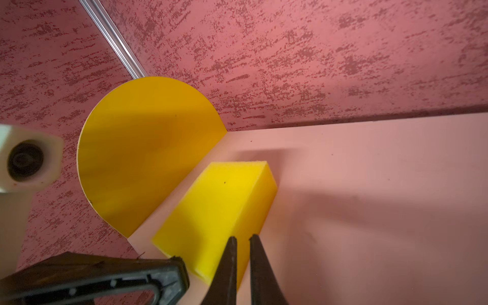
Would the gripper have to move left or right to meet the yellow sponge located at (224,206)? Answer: left
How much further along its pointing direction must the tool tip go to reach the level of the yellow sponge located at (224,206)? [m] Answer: 0.03
